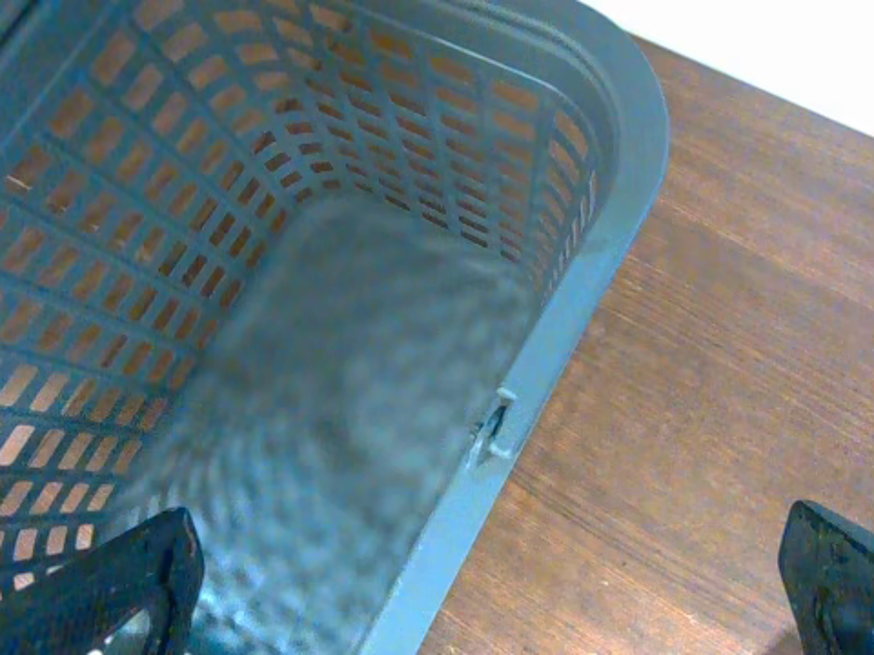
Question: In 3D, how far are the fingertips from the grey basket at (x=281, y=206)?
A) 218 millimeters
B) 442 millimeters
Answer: B

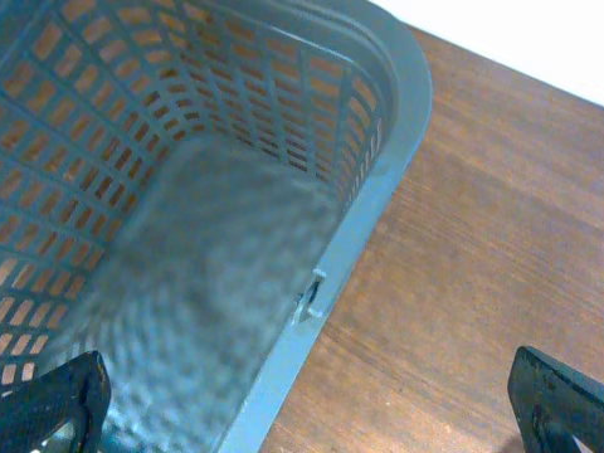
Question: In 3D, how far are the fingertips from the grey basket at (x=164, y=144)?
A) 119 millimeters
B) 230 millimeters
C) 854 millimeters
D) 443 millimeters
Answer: D

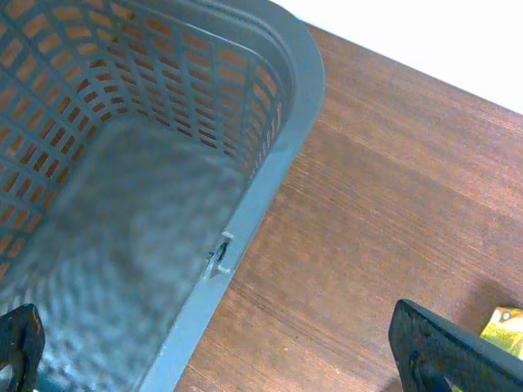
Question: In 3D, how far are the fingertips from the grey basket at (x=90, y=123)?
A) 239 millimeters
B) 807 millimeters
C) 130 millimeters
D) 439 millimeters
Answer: D

